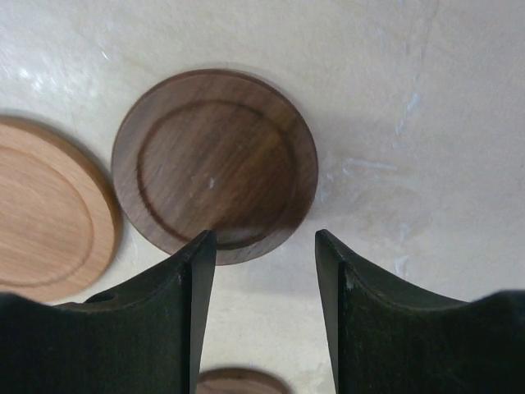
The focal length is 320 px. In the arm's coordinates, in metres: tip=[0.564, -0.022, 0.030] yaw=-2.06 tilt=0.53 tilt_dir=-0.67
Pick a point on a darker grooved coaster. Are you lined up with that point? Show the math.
Darker grooved coaster: pixel (214, 152)
Where the gripper would land: (264, 231)
Gap right in the picture ≈ -0.021 m
Gap up in the picture ≈ 0.039 m
Picture right, in the arm's axes = (cos(yaw), sin(yaw)) = (cos(-2.06), sin(-2.06)) = (-0.470, -0.883)
Picture up, in the arm's axes = (-sin(yaw), cos(yaw)) = (0.883, -0.470)
Move = gap right × picture right + gap up × picture up = -0.021 × (-0.470, -0.883) + 0.039 × (0.883, -0.470) = (0.044, 0.000) m
New position = tip + move = (0.564, -0.022) + (0.044, 0.000) = (0.608, -0.022) m
Length of the move = √(0.044² + 0.000²) = 0.044 m
Lined up (within 0.02 m)? 0.044 ≥ 0.02, so no
